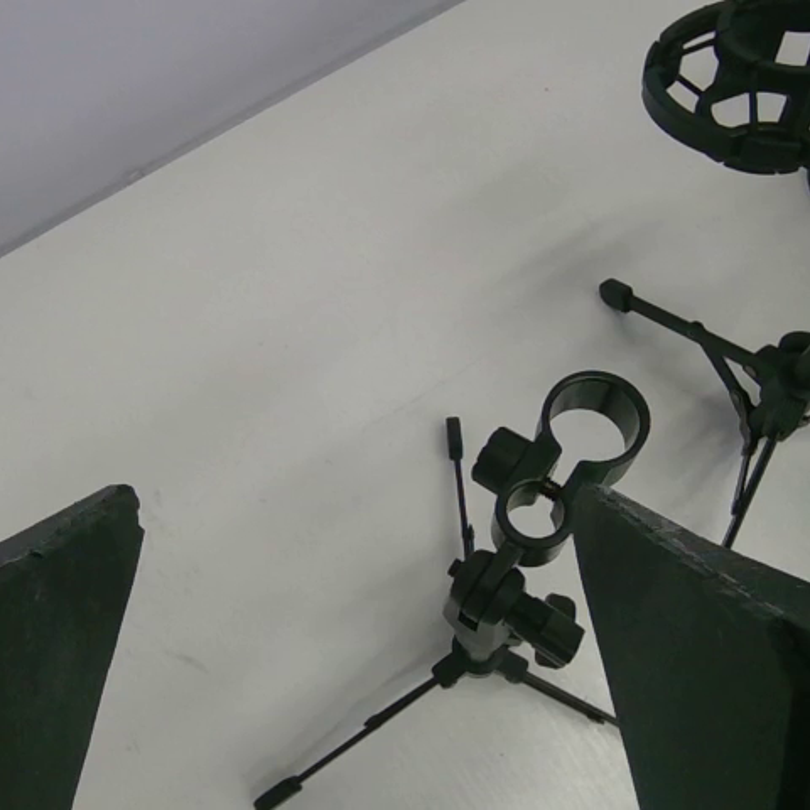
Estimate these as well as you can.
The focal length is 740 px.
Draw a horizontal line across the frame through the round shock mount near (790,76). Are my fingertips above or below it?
below
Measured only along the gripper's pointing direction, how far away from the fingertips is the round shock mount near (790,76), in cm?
15.2
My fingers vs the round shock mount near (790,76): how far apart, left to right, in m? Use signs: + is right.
0.137
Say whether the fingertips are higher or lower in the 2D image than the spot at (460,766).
higher
